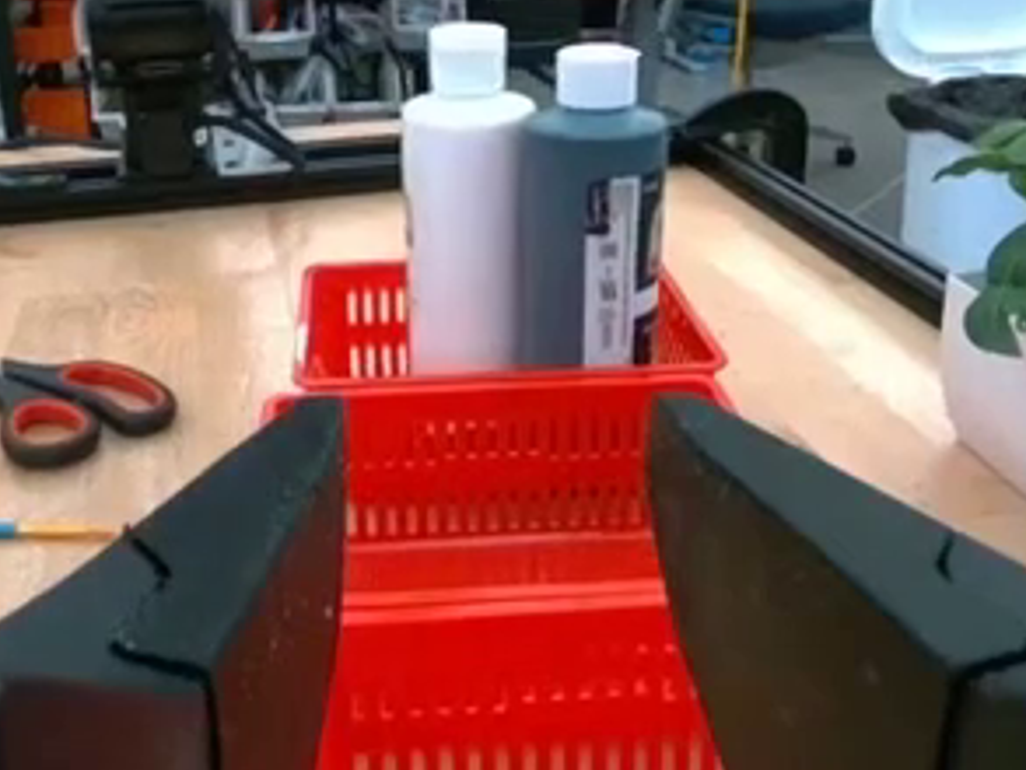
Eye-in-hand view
Q: Is the white bottle's width bigger than 0.6 in?
A: Yes.
Q: What does the white bottle measure lengthwise? Tell me briefly.
A: The true length of the white bottle, not its pixel size, is 4.8 in.
